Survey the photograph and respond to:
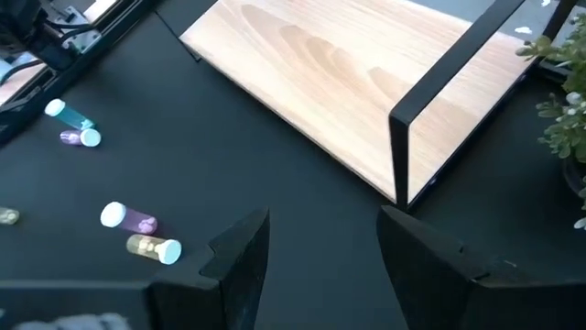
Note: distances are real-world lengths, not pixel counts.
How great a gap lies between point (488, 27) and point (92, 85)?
617mm

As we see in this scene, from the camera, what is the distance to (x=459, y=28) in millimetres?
299

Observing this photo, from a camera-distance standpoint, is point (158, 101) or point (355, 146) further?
point (158, 101)

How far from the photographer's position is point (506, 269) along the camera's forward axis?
6.1 centimetres

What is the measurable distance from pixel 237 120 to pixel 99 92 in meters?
0.305

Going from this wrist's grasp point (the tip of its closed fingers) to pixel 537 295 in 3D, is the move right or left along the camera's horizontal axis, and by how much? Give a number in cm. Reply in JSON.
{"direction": "right", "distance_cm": 2.5}

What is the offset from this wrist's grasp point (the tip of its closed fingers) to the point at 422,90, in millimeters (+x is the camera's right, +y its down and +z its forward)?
(48, -53, 26)

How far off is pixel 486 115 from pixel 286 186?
20.8cm

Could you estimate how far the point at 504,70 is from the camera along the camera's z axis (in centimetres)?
26.9

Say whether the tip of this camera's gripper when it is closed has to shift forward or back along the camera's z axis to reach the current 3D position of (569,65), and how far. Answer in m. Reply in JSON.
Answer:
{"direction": "forward", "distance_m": 0.052}

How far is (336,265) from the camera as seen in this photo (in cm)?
28.9

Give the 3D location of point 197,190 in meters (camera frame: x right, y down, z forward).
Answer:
(-0.123, 0.030, 0.376)

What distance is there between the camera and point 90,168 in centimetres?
45.2

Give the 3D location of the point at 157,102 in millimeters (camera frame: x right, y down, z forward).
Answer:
(-218, -102, 467)

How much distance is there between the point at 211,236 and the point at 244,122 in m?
0.153

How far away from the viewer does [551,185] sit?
0.259 metres

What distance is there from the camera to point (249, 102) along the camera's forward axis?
408mm

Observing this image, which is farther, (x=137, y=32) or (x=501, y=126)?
(x=137, y=32)

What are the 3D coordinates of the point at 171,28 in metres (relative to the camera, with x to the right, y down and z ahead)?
(-0.222, -0.248, 0.531)

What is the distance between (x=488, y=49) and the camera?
0.281 m

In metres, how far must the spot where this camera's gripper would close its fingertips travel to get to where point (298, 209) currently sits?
0.218

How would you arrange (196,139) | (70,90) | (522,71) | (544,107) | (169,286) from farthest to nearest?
1. (70,90)
2. (196,139)
3. (522,71)
4. (544,107)
5. (169,286)

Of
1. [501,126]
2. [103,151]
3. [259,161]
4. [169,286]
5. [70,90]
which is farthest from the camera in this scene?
[70,90]

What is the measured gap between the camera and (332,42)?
0.347 meters

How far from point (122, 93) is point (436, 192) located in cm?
50.5

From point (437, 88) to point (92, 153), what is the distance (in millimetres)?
507
